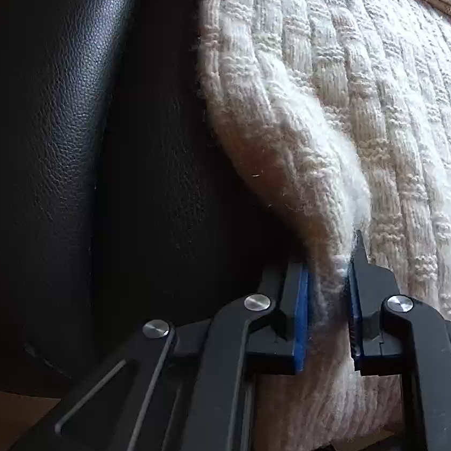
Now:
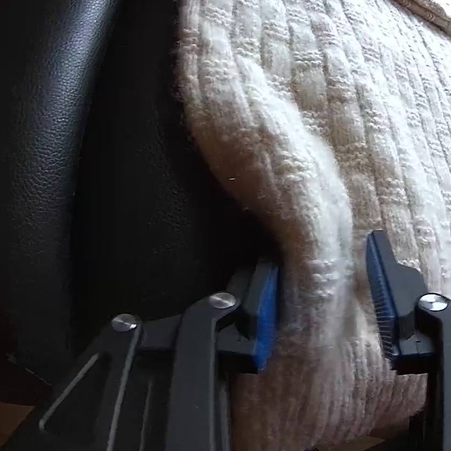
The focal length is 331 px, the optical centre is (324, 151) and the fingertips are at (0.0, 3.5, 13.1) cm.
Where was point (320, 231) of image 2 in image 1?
[343, 227]
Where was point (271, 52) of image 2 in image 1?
[292, 47]
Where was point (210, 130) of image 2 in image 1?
[232, 127]
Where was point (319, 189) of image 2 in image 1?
[341, 185]
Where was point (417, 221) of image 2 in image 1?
[436, 217]
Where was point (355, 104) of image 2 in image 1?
[376, 100]
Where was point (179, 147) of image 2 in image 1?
[202, 143]
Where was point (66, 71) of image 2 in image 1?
[86, 66]
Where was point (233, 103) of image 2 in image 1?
[255, 100]
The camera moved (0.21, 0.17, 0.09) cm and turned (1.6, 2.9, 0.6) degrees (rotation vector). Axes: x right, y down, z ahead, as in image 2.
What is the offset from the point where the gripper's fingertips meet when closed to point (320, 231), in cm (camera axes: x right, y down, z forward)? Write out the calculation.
In image 1: (343, 227)
Lens distortion: small
Corrected for the turn = (343, 227) rotated by (-1.6, -2.9, -0.6) degrees = (327, 237)
Disparity in x = 327 - 320 = 7 px, too small to triangulate
Depth: about 10.9 cm
Right of the camera = (x - centre x) * depth / focal length = (320 - 324) * 10.9 / 331 = -0.1 cm
Down from the camera = (y - centre y) * depth / focal length = (231 - 151) * 10.9 / 331 = 2.6 cm
Offset = (right, down, depth) - fingertips = (-0.1, 2.6, 10.9) - (0.0, 3.5, 13.1) = (-0.1, -0.9, -2.2) cm
Between the fingers? maybe
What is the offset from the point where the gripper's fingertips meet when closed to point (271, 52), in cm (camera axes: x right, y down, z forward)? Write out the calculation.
In image 1: (292, 47)
Lens distortion: small
Corrected for the turn = (292, 47) rotated by (-1.6, -2.9, -0.6) degrees = (274, 57)
Disparity in y = 57 - 52 = 5 px, too small to triangulate
Depth: about 15.4 cm
Right of the camera: about -2.6 cm
Down from the camera: about -4.8 cm
Offset = (right, down, depth) - fingertips = (-2.6, -4.8, 15.4) - (0.0, 3.5, 13.1) = (-2.6, -8.3, 2.3) cm
Between the fingers? no
